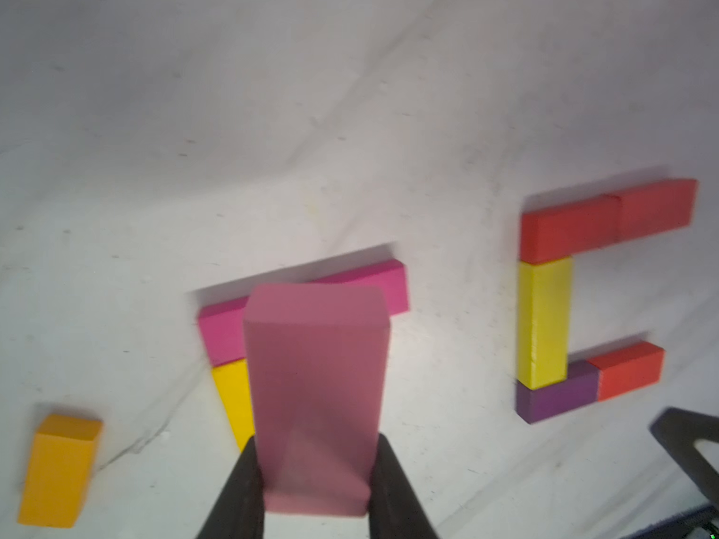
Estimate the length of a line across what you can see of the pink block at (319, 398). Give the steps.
True span ~ 2.6 cm
Edge pixels: (251, 396), (381, 401)
Span in pixels = sqrt((381 - 251)**2 + (401 - 396)**2) = 130 px
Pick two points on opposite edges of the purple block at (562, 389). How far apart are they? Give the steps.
True span ~ 6.2 cm
Edge pixels: (516, 405), (598, 377)
Span in pixels = sqrt((598 - 516)**2 + (405 - 377)**2) = 87 px
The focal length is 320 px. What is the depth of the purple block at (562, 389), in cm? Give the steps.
Depth = focal length * true span / span in pixels = 320 * 6.2 / 87 = 22.8 cm
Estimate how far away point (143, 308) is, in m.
0.174
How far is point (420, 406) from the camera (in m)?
0.229
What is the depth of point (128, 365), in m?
0.181
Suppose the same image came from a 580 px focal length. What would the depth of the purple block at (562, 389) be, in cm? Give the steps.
Depth = focal length * true span / span in pixels = 580 * 6.2 / 87 = 41.3 cm
